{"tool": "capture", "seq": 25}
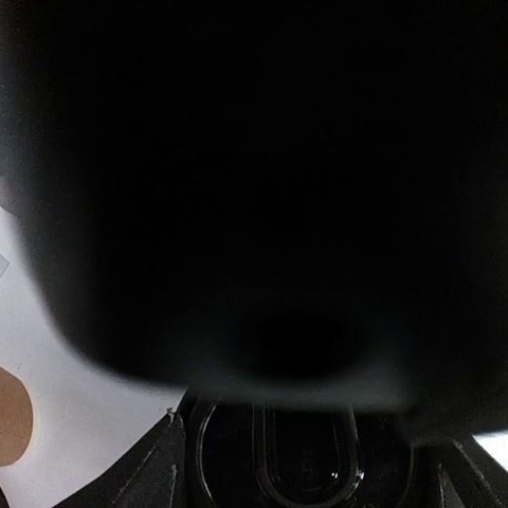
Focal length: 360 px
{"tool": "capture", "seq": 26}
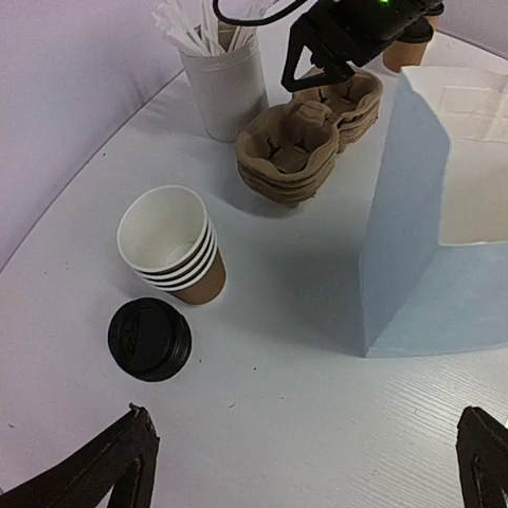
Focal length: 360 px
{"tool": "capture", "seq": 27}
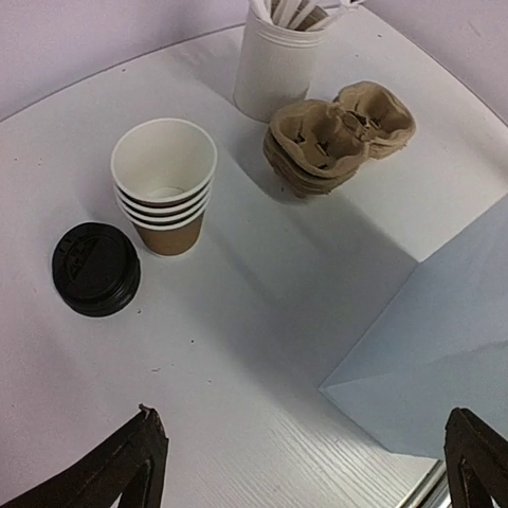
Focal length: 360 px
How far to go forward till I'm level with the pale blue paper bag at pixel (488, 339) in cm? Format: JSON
{"answer_cm": 4.7}
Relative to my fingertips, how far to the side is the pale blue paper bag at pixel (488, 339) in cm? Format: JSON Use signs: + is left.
{"left_cm": -7.7}
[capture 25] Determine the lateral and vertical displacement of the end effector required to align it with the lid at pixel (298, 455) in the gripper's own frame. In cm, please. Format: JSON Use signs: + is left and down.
{"left_cm": 0.3, "down_cm": 0.6}
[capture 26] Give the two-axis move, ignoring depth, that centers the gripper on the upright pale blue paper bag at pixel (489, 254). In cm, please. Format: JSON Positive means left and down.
{"left_cm": -7.6, "down_cm": -2.5}
